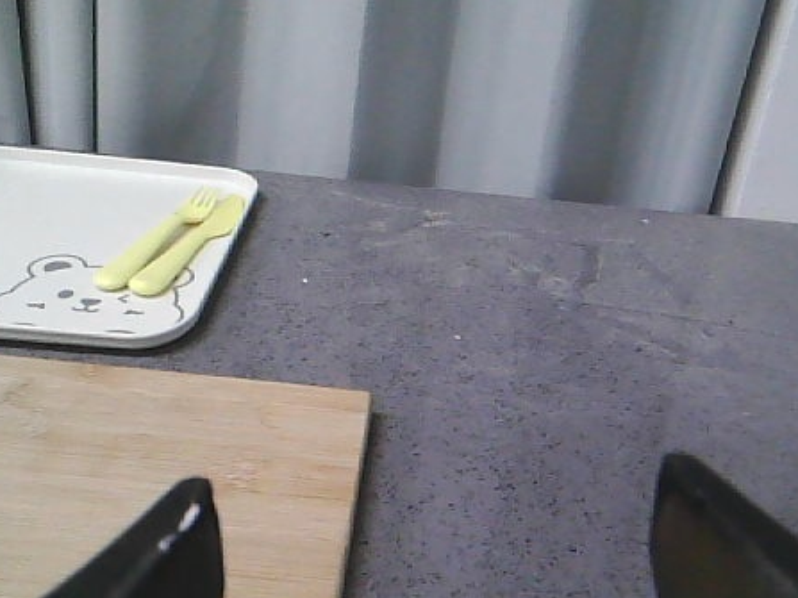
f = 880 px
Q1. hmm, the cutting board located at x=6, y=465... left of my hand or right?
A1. Left

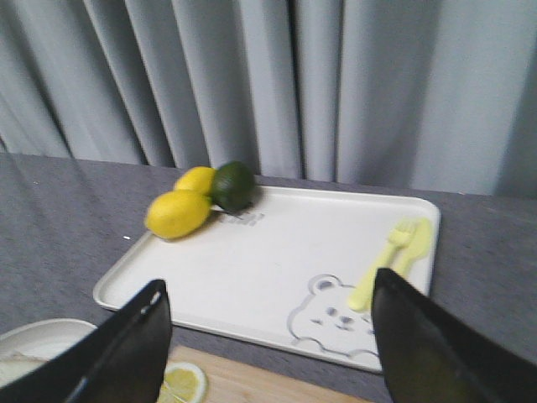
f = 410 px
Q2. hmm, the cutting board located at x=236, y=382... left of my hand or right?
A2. Left

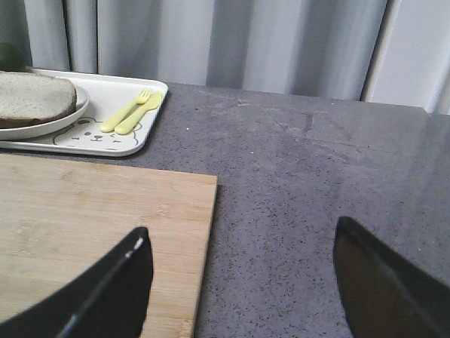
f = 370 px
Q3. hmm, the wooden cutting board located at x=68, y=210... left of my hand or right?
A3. Left

